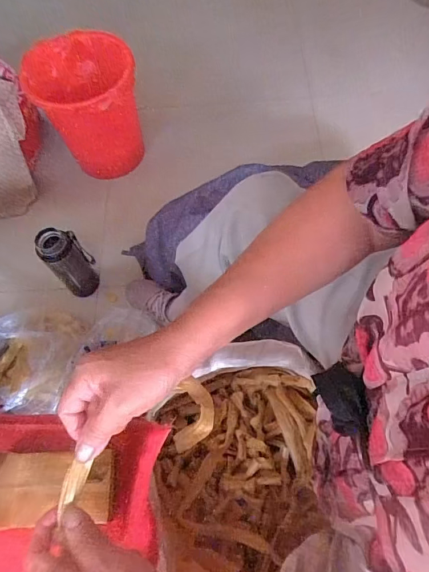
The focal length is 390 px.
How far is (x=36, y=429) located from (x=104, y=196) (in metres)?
0.85

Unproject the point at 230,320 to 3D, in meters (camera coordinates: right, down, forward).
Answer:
(0.013, 0.028, 0.314)

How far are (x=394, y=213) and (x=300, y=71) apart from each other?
134.2 centimetres

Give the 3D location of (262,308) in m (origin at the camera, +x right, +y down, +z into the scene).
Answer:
(0.040, 0.019, 0.329)

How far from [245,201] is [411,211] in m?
0.22

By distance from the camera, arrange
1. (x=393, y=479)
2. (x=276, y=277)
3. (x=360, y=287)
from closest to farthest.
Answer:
(x=393, y=479) → (x=276, y=277) → (x=360, y=287)

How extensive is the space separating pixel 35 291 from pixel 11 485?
64.6 centimetres

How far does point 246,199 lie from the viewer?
0.47m

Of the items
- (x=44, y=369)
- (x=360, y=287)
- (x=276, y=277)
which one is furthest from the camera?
(x=44, y=369)

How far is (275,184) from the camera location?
478 millimetres

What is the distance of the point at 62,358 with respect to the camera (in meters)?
0.75

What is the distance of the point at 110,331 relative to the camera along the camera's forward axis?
2.582 feet

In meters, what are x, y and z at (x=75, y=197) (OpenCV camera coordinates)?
(-0.384, -0.243, 1.069)

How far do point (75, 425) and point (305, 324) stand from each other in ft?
0.93

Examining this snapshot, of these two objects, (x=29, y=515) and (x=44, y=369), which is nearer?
(x=29, y=515)

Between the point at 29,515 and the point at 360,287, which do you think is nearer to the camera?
the point at 29,515

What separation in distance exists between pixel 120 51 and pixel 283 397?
0.83 meters

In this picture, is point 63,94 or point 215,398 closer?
point 215,398

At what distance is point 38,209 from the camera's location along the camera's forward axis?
3.344 feet

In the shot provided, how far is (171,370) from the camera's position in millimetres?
294

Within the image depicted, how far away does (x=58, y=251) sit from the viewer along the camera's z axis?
74.6cm

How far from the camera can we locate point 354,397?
0.989ft

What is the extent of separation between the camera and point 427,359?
0.764ft
